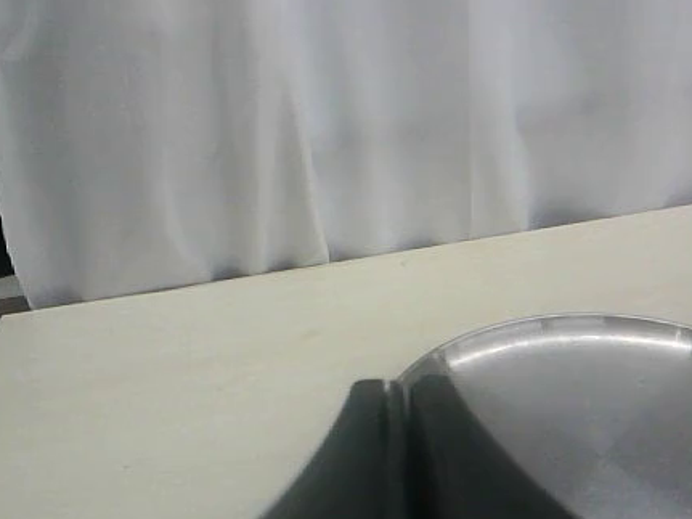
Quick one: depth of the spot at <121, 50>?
That's 609 millimeters.
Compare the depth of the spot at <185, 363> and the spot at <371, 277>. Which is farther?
The spot at <371, 277>, I'd say.
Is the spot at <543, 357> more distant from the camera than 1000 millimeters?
nope
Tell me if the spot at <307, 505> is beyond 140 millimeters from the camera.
nope
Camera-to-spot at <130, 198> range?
Around 659 millimeters.
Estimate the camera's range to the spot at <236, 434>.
Depth: 486 millimeters.
